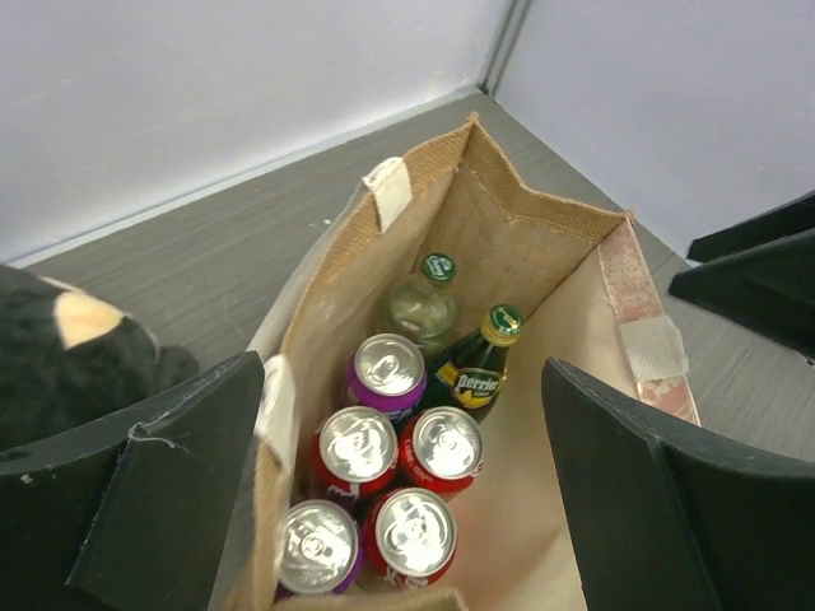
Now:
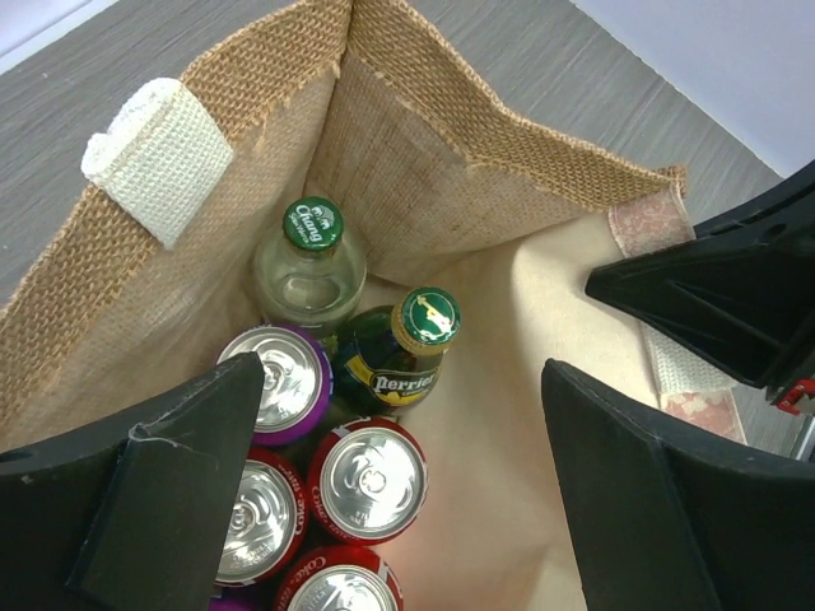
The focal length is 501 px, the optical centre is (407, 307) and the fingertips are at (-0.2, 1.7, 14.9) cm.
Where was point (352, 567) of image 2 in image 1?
[428, 491]
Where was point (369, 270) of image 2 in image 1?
[457, 312]
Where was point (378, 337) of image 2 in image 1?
[465, 344]
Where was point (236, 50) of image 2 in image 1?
[421, 150]
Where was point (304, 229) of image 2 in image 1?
[433, 268]
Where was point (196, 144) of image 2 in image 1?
[403, 187]
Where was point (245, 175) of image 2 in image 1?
[411, 213]
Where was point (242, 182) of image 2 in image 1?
[409, 217]
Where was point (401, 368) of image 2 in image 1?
[478, 367]
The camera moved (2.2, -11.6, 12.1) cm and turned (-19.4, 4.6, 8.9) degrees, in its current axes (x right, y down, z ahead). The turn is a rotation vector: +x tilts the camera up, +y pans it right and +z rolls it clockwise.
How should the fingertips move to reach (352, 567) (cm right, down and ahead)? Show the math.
Same point in image 1: (428, 491)
Lens distortion: small
With the camera's turn undone = (428, 491) rotated by (19.4, -4.6, -8.9) degrees = (401, 312)
Parallax in y = 312 - 567 = -255 px
Pixels from centre = 312 - 307 = 5 px
Depth = (focal length * move down - pixels from centre * move ahead) / parallax = (501 * (-11.6) - 5 * 12.1) / (-255) = (-5811.6 - 60.5) / (-255) = -5872.1 / (-255) = 23.0 cm
Right of the camera = (x - centre x) * depth / focal length = (352 - 407) * 23.0 / 501 = -2.5 cm
Down from the camera = (y - centre y) * depth / focal length = (567 - 307) * 23.0 / 501 = 11.9 cm
Offset = (right, down, depth) - fingertips = (-2.5, 11.9, 23.0) - (-0.2, 1.7, 14.9) = (-2.3, 10.2, 8.1) cm
If I closed now, would that point be between the fingertips? no
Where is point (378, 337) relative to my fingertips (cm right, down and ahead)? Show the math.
Same point in image 1: (465, 344)
Lens distortion: small
With the camera's turn undone = (465, 344) rotated by (19.4, -4.6, -8.9) degrees = (417, 165)
Parallax in y = 165 - 337 = -172 px
Pixels from centre = 165 - 307 = -142 px
Depth = (focal length * move down - pixels from centre * move ahead) / parallax = (501 * (-11.6) - (-142) * 12.1) / (-172) = (-5811.6 - (-1718.2)) / (-172) = -4093.4 / (-172) = 23.8 cm
Right of the camera = (x - centre x) * depth / focal length = (378 - 407) * 23.8 / 501 = -1.4 cm
Down from the camera = (y - centre y) * depth / focal length = (337 - 307) * 23.8 / 501 = 1.4 cm
Offset = (right, down, depth) - fingertips = (-1.4, 1.4, 23.8) - (-0.2, 1.7, 14.9) = (-1.2, -0.3, 8.9) cm
If I closed now, would that point be between the fingertips? no
